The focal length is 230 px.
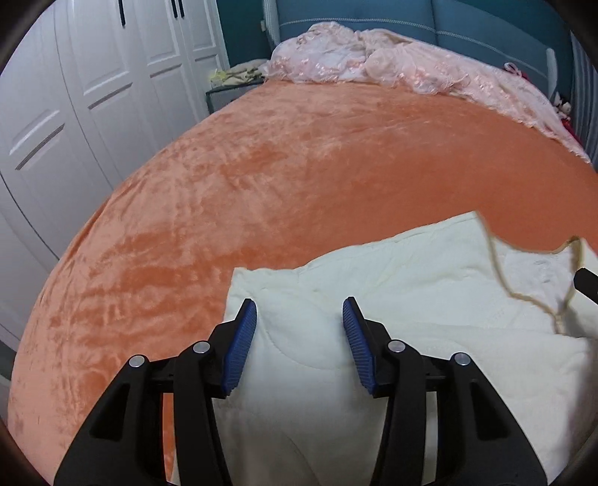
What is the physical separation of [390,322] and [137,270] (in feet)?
0.743

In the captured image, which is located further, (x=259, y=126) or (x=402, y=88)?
(x=402, y=88)

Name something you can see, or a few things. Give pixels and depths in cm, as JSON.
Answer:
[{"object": "orange bedspread", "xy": [261, 179], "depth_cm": 26.9}, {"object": "cream quilted jacket", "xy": [429, 299], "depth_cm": 12.7}, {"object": "nightstand", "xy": [228, 89], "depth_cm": 113.8}]

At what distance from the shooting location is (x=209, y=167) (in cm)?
31.1

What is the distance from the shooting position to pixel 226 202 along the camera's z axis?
0.806ft

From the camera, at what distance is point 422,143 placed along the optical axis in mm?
311

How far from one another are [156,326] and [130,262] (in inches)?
3.69

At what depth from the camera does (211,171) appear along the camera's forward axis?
30.1cm

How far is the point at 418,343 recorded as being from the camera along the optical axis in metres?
0.108

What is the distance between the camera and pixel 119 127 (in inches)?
27.73

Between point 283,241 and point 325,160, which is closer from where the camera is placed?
point 283,241

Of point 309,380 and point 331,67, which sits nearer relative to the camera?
point 309,380

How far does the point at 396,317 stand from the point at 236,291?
105mm

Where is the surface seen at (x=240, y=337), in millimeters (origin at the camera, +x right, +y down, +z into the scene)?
(-25, 41, 92)

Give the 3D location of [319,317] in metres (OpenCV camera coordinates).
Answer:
(0.012, 0.044, 0.131)

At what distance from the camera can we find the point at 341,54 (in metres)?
0.688

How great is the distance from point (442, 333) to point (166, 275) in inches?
8.59

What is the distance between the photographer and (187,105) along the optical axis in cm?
108.8
